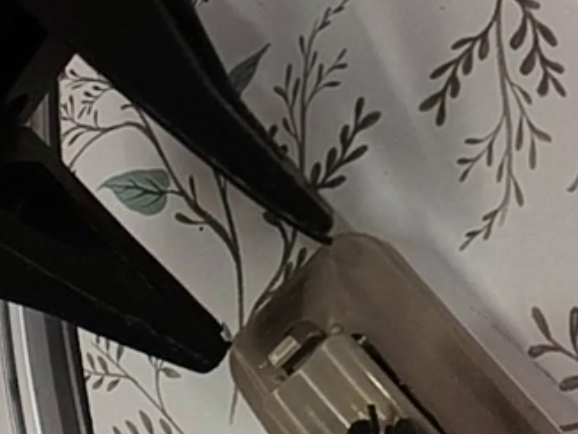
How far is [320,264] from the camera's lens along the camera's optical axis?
0.125 m

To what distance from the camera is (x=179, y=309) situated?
119mm

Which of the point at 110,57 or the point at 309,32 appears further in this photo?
the point at 309,32

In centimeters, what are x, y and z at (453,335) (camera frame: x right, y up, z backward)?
(3.1, -2.3, -11.3)

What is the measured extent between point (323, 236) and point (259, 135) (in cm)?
2.1

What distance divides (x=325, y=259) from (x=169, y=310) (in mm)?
34

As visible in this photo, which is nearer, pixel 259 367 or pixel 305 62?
pixel 259 367

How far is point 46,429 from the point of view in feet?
0.647

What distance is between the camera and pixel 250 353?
129 millimetres

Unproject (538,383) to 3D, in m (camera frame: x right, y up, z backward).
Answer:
(0.051, -0.036, -0.116)

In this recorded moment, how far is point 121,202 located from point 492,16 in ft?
0.417

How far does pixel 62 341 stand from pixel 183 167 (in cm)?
7.9

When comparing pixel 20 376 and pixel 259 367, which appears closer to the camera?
pixel 259 367

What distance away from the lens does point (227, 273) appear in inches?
6.49

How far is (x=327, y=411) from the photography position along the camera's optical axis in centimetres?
11.0

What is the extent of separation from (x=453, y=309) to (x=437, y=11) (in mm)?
75

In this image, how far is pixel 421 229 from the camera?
0.449ft

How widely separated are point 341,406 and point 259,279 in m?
0.056

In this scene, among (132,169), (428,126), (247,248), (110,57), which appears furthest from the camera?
(132,169)

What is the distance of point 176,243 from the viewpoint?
17.7 cm

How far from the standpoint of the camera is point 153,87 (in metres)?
0.091

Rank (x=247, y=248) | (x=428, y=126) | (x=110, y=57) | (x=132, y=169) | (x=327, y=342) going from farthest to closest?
(x=132, y=169), (x=247, y=248), (x=428, y=126), (x=327, y=342), (x=110, y=57)

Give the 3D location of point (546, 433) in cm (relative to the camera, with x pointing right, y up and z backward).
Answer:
(4.6, -4.1, -10.1)
